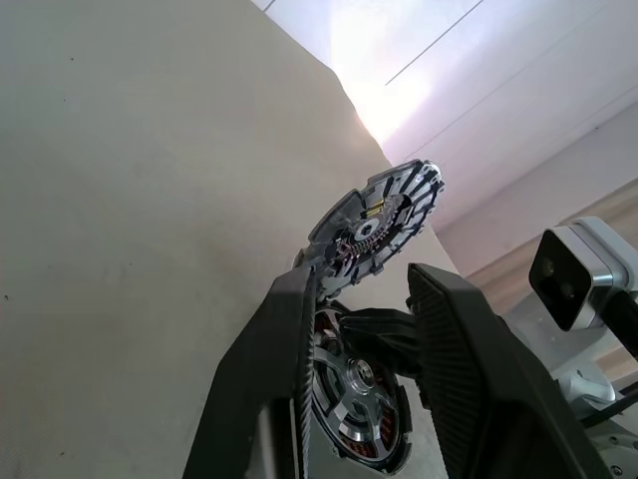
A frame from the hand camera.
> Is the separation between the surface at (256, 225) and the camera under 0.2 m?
no
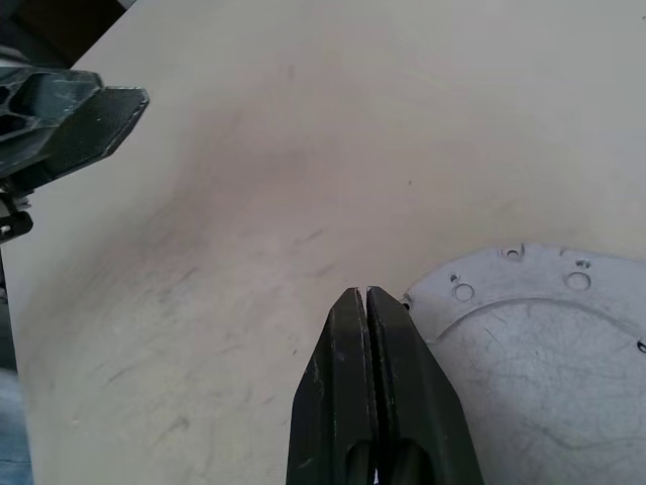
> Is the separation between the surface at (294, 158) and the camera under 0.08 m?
no
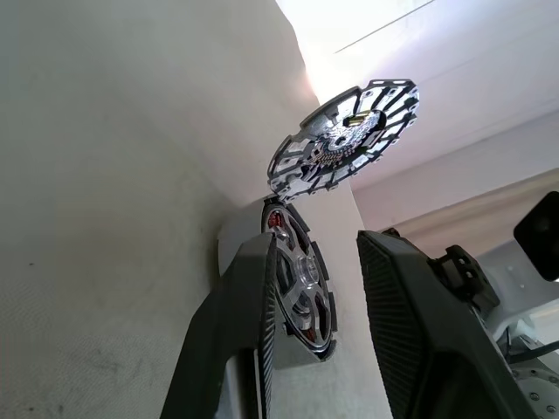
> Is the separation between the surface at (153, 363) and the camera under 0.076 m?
no
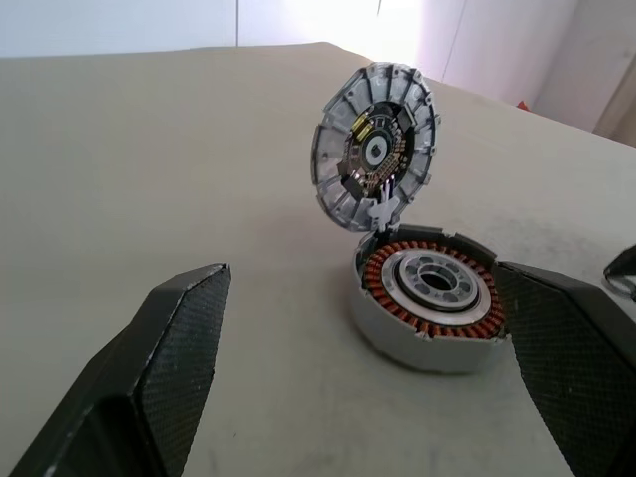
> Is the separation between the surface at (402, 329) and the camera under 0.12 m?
no
